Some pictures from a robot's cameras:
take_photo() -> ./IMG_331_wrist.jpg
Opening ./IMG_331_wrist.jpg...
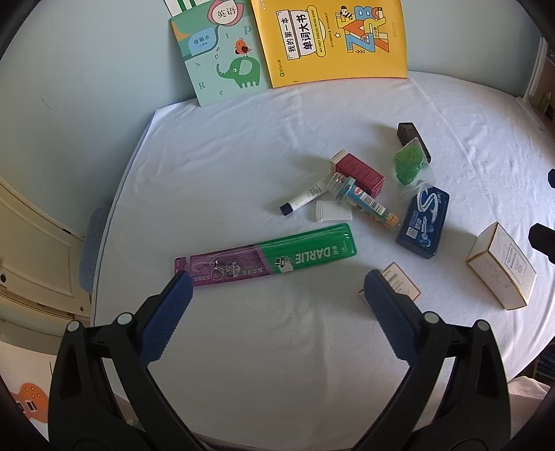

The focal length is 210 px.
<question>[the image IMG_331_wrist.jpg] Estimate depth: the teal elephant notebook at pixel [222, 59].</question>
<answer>36 centimeters</answer>
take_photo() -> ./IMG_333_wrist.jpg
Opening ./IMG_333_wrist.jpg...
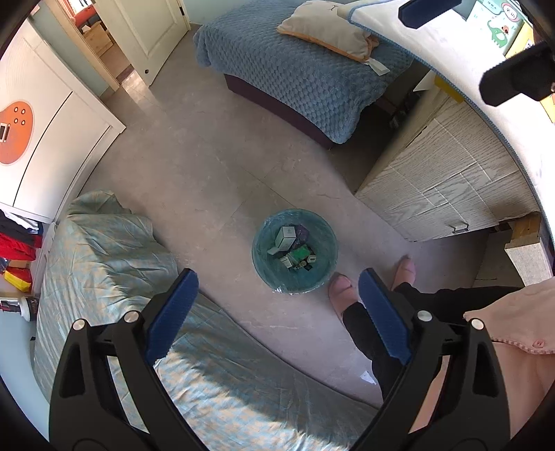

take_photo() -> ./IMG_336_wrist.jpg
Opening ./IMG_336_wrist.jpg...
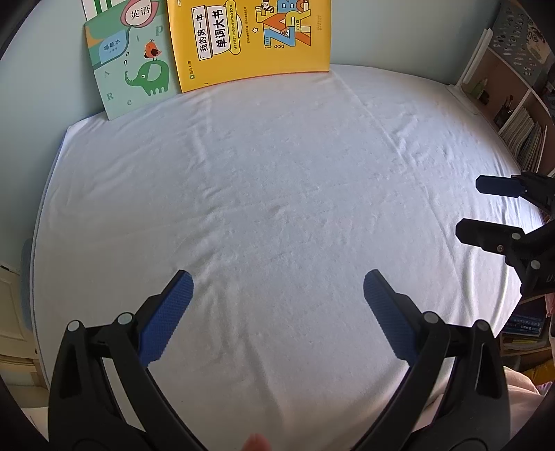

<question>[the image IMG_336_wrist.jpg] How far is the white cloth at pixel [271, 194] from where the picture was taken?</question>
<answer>27 centimeters</answer>
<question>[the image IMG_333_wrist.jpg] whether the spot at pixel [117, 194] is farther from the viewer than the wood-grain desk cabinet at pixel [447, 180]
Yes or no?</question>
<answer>yes</answer>
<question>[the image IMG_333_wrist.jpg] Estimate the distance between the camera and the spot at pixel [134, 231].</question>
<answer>70 centimeters</answer>
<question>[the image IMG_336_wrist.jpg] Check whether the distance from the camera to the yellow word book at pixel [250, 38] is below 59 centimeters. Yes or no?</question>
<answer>yes</answer>
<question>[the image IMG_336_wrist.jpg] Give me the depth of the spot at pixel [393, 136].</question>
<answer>30 centimeters</answer>
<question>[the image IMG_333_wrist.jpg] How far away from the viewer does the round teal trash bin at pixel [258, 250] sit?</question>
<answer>59 centimeters</answer>
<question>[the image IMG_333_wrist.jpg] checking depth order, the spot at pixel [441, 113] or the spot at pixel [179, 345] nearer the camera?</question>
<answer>the spot at pixel [441, 113]</answer>
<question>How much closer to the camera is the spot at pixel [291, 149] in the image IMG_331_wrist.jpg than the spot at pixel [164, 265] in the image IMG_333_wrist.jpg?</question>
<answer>38 centimeters</answer>
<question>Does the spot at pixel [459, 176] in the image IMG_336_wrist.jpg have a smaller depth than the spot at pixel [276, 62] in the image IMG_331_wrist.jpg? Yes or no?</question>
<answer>yes</answer>
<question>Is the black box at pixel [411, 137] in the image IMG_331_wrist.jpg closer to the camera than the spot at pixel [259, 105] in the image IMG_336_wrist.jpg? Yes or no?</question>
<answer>yes</answer>
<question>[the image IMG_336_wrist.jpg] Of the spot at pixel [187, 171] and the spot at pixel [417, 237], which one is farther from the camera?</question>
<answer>the spot at pixel [187, 171]</answer>
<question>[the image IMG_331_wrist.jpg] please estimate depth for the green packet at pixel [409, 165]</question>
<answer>23 centimeters</answer>
